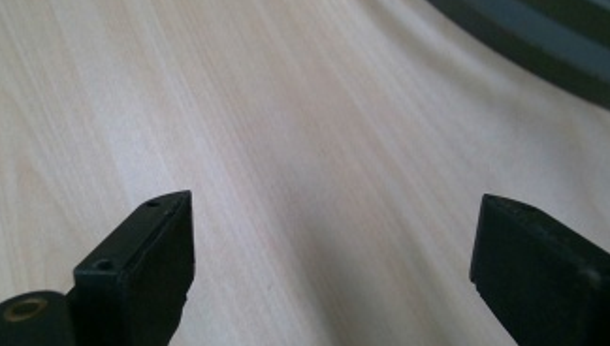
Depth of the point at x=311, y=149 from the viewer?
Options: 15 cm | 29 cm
15 cm
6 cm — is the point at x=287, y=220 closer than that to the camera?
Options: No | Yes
No
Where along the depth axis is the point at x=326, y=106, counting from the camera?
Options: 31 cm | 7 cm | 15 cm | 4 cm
15 cm
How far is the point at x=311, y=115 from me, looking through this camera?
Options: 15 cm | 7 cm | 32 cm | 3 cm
15 cm
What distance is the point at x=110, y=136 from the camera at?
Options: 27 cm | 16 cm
16 cm
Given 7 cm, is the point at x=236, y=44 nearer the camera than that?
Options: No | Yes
No
